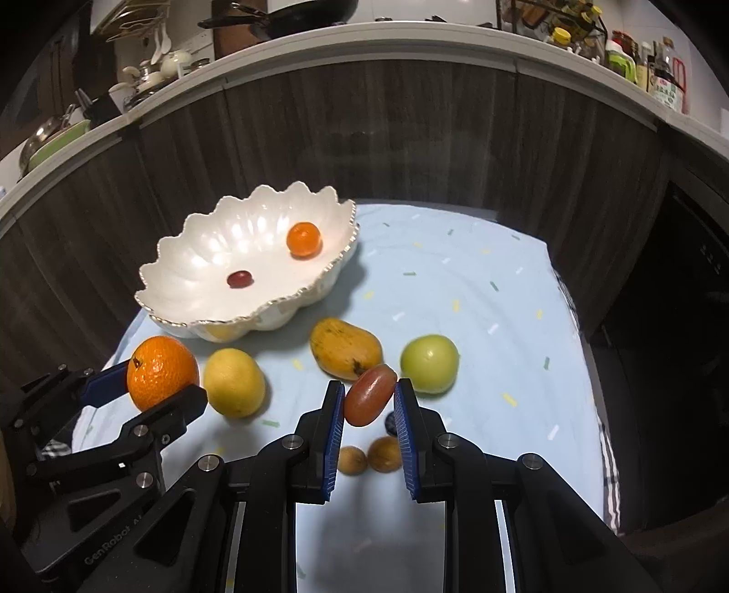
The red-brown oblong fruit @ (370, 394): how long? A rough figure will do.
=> ~3 centimeters
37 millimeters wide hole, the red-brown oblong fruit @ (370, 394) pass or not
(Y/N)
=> Y
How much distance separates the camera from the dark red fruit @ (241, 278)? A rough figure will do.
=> ~31 centimeters
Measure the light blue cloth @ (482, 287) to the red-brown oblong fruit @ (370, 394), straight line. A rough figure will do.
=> ~24 centimeters
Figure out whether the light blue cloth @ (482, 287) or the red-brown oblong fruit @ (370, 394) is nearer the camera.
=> the red-brown oblong fruit
